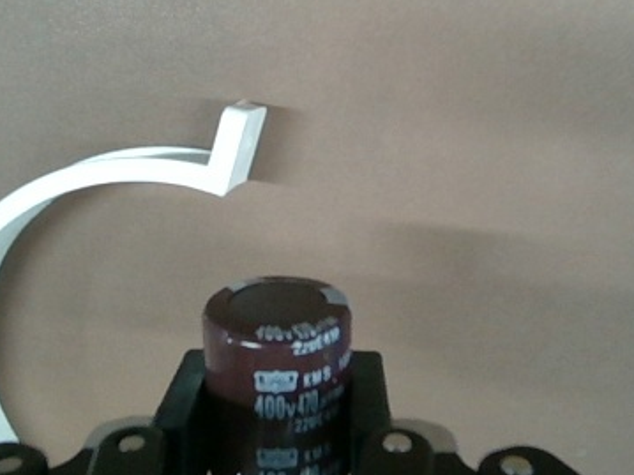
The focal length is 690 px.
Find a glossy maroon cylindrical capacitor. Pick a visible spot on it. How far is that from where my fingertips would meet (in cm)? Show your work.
Where the fingertips would meet: pixel (280, 414), depth ≈ 16.4 cm
Glossy maroon cylindrical capacitor: pixel (278, 407), depth ≈ 13.0 cm
Forward = object depth - fingertip depth = 13.0 - 16.4 = -3.4 cm
Right of the fingertips ≈ 0.2 cm
Down from the fingertips ≈ -1.4 cm
Distance = sqrt(forward^2 + right^2 + down^2) = sqrt((-3.4)^2 + 0.2^2 + (-1.4)^2) = 3.7 cm
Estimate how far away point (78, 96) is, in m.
0.223
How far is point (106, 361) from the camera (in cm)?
24.3
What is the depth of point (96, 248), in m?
0.234
